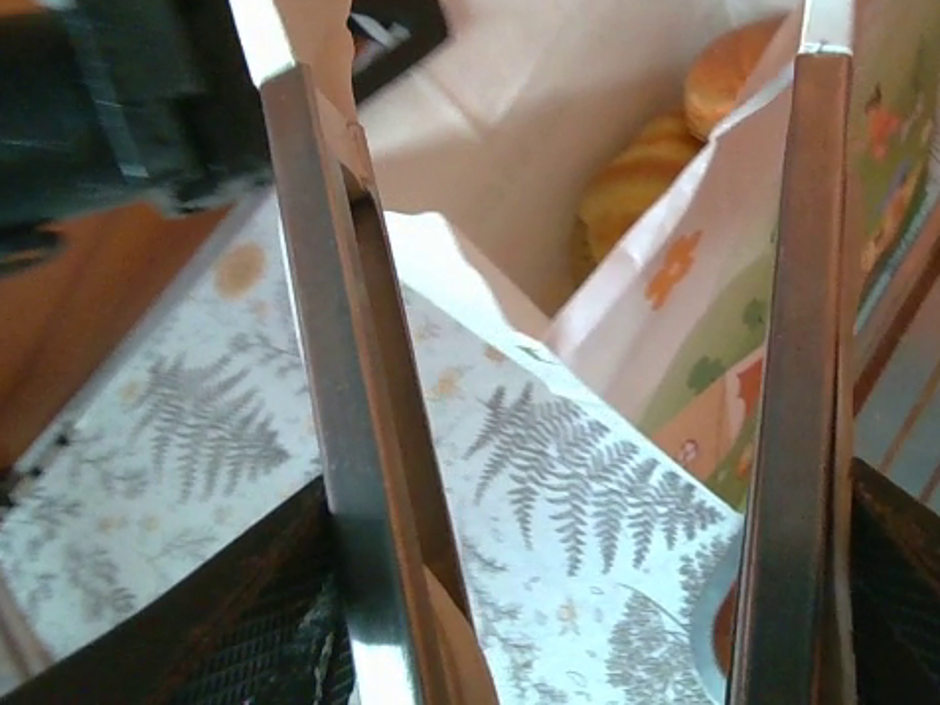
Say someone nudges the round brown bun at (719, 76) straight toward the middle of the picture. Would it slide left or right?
left
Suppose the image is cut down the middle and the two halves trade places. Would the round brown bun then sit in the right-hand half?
no
